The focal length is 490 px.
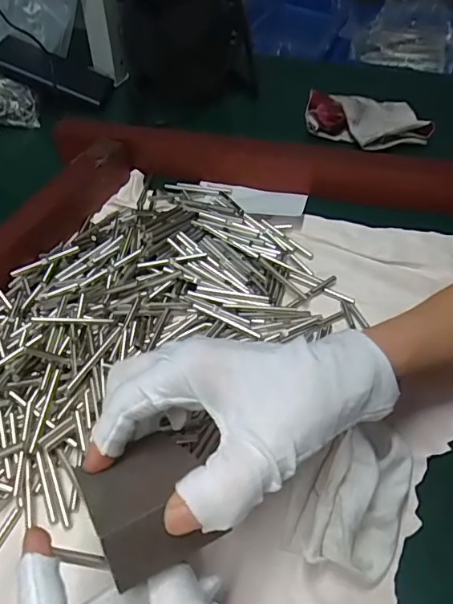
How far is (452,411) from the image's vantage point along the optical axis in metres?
0.304

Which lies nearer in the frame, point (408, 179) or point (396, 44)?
point (408, 179)

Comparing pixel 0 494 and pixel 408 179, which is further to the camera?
pixel 408 179

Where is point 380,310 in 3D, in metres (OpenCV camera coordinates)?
(0.112, 0.006, 0.358)

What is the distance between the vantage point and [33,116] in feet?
1.750

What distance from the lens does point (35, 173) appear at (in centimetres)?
57.0

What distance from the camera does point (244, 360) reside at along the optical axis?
8.39 inches

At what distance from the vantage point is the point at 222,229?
0.398 m

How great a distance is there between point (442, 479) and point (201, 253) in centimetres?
21.8

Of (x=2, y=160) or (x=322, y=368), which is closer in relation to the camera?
(x=322, y=368)

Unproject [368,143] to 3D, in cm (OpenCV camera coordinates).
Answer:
(13.8, -15.3, 47.7)

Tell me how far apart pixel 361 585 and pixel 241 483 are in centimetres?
11.3

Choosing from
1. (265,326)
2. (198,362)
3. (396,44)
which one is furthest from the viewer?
(396,44)

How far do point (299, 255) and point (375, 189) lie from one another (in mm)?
99

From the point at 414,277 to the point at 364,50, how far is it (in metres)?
1.103

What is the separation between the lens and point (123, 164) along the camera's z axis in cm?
45.8

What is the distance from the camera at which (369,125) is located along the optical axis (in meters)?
0.485

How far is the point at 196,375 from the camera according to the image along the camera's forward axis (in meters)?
0.211

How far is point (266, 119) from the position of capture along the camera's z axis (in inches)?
23.68

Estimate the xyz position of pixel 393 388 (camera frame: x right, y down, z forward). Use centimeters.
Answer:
(7.8, 4.0, 22.9)

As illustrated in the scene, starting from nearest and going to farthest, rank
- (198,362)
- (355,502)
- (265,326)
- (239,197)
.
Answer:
1. (198,362)
2. (355,502)
3. (265,326)
4. (239,197)

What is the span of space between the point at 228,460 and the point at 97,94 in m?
0.509

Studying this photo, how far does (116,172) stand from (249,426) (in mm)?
324
